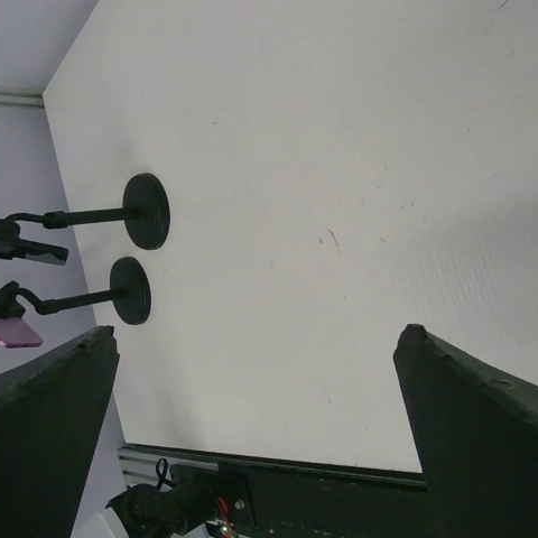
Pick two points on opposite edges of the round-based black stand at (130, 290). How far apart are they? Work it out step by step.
Physical size ≈ 11.0 cm
Endpoints: (123, 257), (138, 324)
Size in the image = √((138 - 123)² + (324 - 257)²) = 69 px
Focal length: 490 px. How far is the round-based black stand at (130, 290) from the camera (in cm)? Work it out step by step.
Depth = focal length · physical size / size in the image = 490 · 11.0 / 69 = 78.1 cm
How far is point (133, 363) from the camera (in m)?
0.83
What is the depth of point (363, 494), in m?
0.49
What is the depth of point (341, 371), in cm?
48.9
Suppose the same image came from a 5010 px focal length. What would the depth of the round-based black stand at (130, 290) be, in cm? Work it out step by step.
Depth = focal length · physical size / size in the image = 5010 · 11.0 / 69 = 798.7 cm
